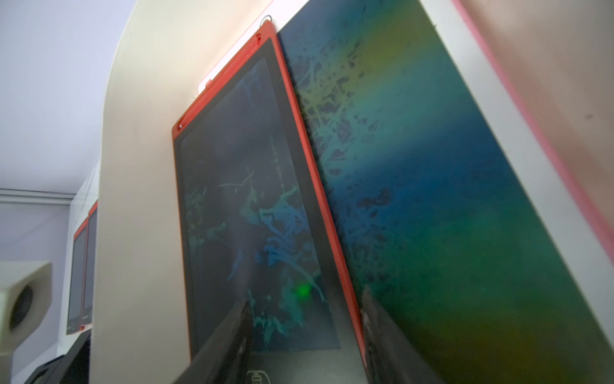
Of the surface at 212,176 and the surface at 422,196, which sits deeper in the scene? Reply in plain English. That's the surface at 212,176.
Give me the range from the camera to the surface at 410,227. Reply in plain English. Close to 10.2 cm.
how far apart the surface at 410,227 and the surface at 422,196
Reply in plain English. Estimated: 1.5 cm.
Would you say the surface at 468,25 lies more than 20 cm from where the camera is? no
Now find how far the surface at 459,112 is from the surface at 468,25. Reply in plain English. approx 3.5 cm
